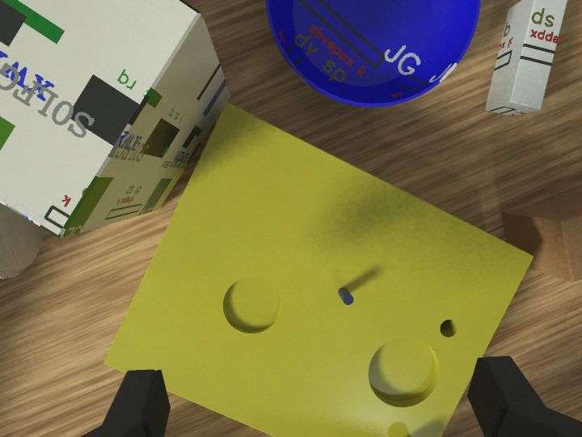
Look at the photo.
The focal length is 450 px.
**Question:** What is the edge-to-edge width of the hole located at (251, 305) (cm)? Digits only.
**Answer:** 3

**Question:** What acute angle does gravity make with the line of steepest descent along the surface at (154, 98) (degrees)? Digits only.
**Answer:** 0

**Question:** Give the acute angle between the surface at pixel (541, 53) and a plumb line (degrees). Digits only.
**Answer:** 90

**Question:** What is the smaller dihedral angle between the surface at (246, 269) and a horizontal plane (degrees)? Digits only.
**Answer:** 0

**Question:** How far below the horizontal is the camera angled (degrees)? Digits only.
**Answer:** 84

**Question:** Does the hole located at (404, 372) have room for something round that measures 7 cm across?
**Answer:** nope

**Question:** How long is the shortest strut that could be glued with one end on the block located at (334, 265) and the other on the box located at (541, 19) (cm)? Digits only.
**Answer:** 6

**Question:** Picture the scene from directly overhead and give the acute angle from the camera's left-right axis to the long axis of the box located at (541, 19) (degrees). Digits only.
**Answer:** 78

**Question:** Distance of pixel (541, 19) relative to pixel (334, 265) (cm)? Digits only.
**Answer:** 16

